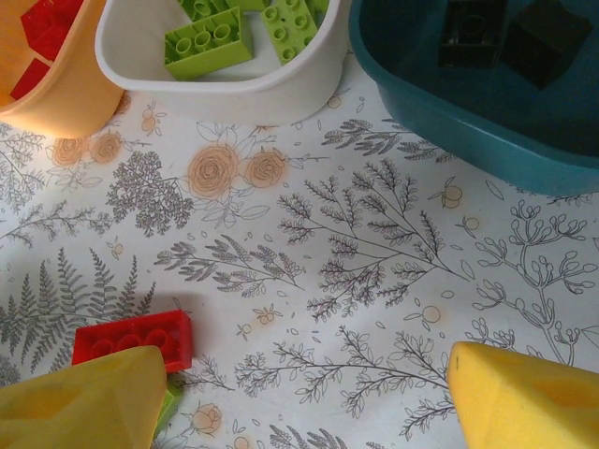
Query: For a person standing where the camera is and facing the same way, which hand, left or right, is nearer to the teal tray located at (447,105)?
Result: Right.
Query: Swiping the long lime green plastic brick located at (217,42) toward the gripper: left or right, from the camera's view?
Result: Right.
Query: After giving the photo a quarter turn to the left, is the gripper below or above the long lime green plastic brick located at (217,42)?
Result: Above.
